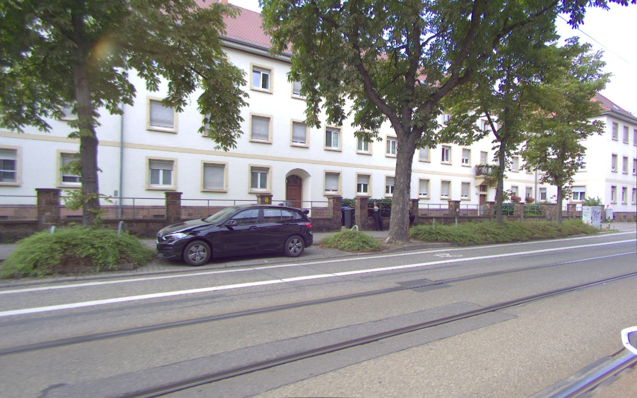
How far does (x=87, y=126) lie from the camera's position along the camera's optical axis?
297 inches

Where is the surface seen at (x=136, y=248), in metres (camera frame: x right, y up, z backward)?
(-4.53, -1.12, -8.02)

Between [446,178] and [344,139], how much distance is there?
11.1m

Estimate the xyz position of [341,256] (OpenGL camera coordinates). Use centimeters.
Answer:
(61, -154, -951)

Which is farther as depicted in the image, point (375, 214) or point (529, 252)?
point (375, 214)

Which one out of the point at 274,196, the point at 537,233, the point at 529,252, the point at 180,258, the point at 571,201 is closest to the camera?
the point at 180,258

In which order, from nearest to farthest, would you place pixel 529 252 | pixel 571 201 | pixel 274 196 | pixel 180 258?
pixel 180 258, pixel 529 252, pixel 274 196, pixel 571 201

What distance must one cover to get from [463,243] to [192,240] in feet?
32.1

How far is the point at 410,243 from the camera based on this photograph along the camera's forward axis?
37.2 ft

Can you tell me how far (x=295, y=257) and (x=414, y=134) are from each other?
6.54 meters

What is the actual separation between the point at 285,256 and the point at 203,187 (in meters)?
11.1

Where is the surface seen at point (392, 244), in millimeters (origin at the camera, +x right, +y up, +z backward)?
(2514, -1449, -11423)

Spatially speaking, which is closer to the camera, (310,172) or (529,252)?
(529,252)

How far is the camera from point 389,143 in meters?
25.8

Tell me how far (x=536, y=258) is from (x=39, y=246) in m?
12.0

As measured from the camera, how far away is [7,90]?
826 cm

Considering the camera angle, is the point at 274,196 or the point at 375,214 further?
the point at 274,196

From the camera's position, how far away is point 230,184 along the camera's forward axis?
19.2 m

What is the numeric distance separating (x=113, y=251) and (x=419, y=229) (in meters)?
10.3

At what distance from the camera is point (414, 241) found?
38.3ft

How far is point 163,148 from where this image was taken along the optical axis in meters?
17.3

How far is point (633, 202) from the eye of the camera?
35718 mm

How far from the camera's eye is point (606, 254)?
33.2 feet
